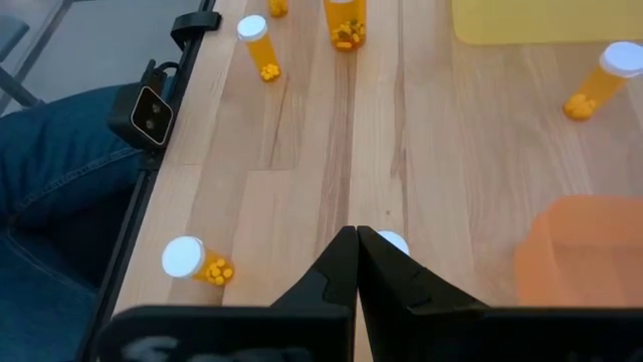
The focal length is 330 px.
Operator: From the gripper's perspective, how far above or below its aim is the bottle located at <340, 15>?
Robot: up 9.6 cm
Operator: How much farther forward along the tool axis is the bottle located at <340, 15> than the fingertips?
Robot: 24.5 cm
